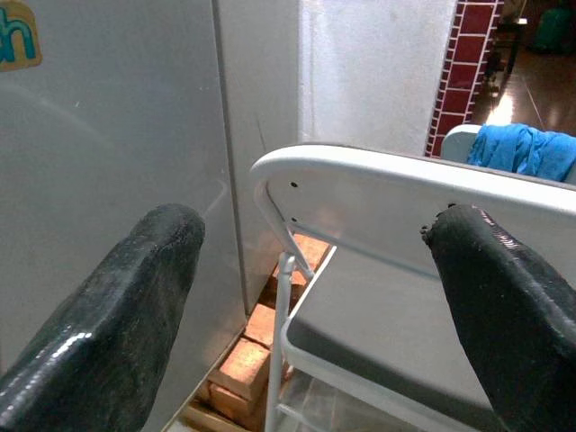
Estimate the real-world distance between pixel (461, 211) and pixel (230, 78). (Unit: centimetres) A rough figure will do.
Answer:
55 cm
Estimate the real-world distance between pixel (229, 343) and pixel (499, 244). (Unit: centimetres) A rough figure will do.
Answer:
78 cm
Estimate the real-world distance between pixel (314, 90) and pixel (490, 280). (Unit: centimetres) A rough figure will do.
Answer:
87 cm
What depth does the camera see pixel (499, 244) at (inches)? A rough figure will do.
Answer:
3 in
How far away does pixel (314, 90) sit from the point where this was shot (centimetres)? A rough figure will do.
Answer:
89 cm
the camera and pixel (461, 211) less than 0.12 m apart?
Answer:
yep
